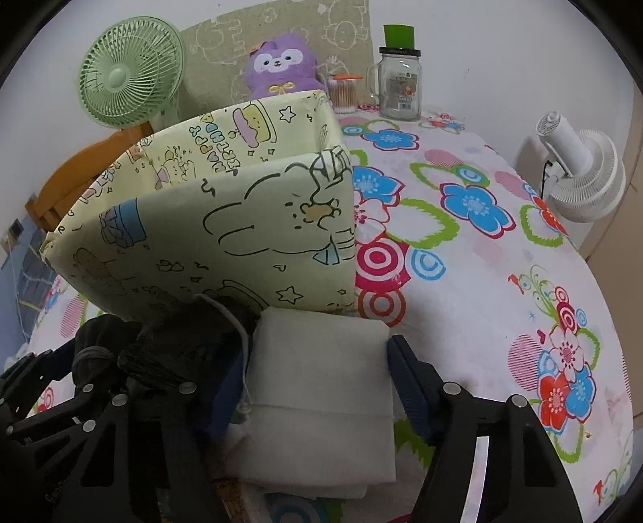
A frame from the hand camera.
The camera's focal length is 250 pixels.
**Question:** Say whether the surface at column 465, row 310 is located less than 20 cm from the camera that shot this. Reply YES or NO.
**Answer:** YES

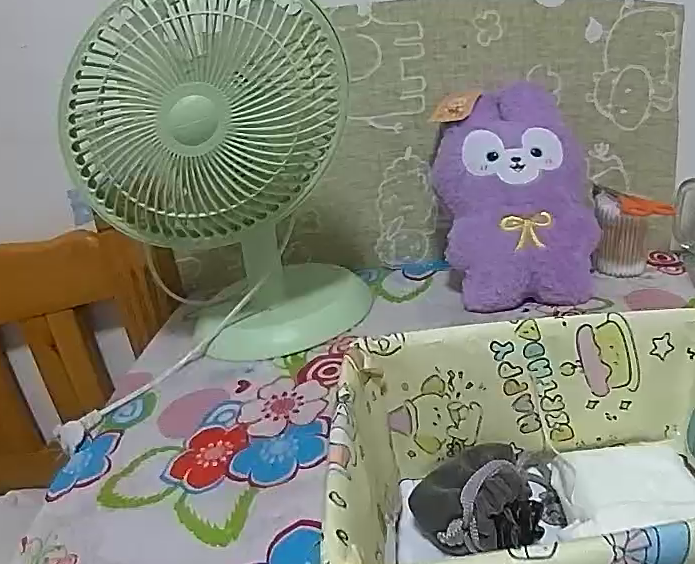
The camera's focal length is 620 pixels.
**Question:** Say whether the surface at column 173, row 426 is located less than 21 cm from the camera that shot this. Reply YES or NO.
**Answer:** NO

